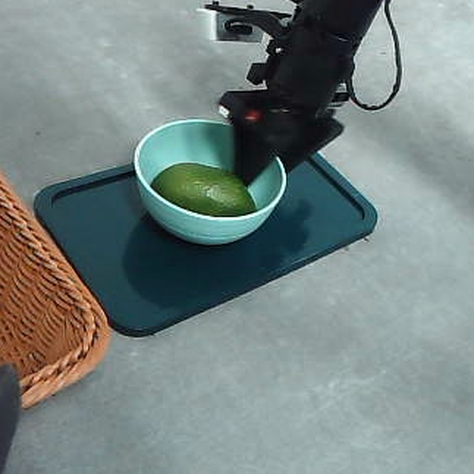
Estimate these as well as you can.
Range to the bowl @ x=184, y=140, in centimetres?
55.0 centimetres

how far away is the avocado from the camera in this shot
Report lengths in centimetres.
51.5 centimetres

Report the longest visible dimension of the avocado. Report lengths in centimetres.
7.9 centimetres

